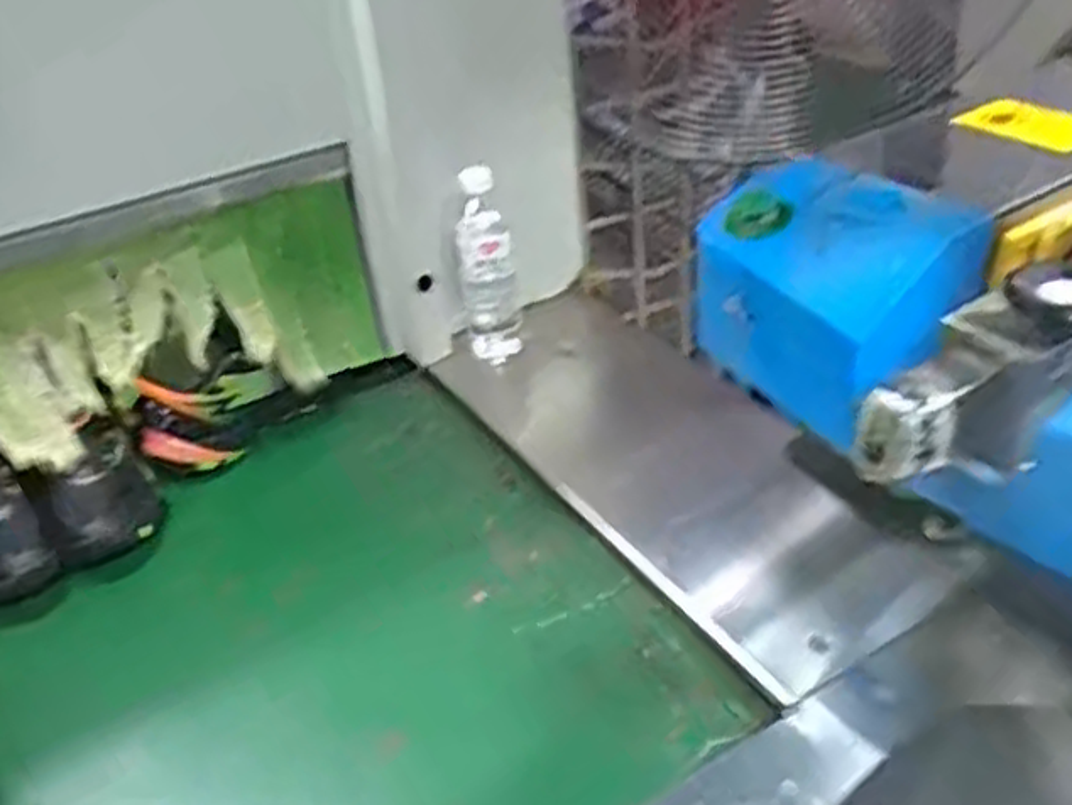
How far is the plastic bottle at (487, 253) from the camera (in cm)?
109.0
